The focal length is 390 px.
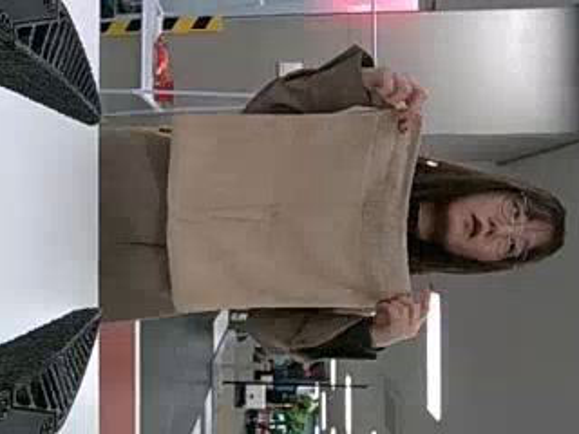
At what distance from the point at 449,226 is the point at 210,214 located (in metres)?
0.443

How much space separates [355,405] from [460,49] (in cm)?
715.8

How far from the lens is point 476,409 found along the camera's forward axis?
326.7 cm

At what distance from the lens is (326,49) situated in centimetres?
214.3

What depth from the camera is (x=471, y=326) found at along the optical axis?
3.359m

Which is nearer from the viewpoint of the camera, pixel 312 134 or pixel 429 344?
pixel 312 134

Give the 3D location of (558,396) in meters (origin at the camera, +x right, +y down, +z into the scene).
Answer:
(1.518, 1.025, 2.366)

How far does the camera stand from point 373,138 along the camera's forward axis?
26.24 inches

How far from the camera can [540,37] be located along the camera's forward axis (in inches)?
85.19

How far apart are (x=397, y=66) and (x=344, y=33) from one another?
0.334 m

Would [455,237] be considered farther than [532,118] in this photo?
No

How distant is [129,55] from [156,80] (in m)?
0.373

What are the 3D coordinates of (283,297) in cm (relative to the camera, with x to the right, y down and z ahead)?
(-1.3, 13.9, 67.8)

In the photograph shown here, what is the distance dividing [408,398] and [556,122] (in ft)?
12.720

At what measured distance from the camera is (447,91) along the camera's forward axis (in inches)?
84.21

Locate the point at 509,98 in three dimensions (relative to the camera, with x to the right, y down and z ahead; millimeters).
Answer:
(1141, -621, 2144)

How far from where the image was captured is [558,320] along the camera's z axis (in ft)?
7.767

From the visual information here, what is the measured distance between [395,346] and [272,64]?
444.3 cm

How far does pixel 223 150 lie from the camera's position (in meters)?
0.683

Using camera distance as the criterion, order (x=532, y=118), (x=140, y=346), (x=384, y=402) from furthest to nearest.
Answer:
(x=384, y=402), (x=140, y=346), (x=532, y=118)

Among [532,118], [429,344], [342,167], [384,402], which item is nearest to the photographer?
[342,167]

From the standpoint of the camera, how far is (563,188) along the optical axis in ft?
7.621

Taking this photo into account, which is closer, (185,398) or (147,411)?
(147,411)
